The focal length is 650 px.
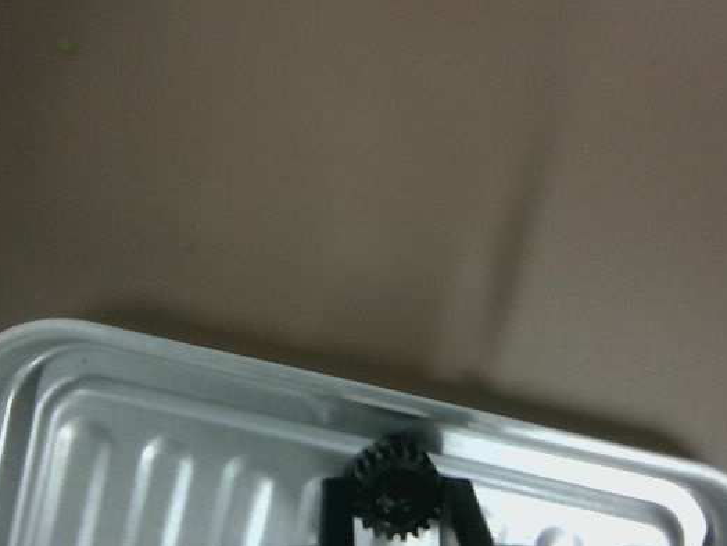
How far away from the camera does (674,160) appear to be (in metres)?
0.158

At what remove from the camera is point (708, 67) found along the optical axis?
15.7 centimetres

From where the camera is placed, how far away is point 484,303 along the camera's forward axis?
0.521ft

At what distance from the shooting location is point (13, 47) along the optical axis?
0.485 ft

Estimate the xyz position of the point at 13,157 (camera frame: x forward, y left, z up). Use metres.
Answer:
(0.150, 0.082, 0.027)

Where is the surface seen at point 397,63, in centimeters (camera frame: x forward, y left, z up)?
(15.3, -0.8, 4.9)

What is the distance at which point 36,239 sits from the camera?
0.152 m

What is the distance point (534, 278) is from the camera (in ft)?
0.521

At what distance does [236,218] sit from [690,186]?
110 mm

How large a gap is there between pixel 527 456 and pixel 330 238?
0.237ft

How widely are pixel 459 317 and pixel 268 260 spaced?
0.160ft

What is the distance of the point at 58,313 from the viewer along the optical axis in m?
0.153

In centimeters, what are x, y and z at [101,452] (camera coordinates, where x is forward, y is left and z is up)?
(15.5, 6.4, -4.4)

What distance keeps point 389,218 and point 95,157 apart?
7.1 centimetres

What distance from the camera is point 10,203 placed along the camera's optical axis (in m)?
0.151

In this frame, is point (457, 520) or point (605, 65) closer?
point (457, 520)

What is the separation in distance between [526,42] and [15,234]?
0.423 feet

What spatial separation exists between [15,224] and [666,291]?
15.8 cm

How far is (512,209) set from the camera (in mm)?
157
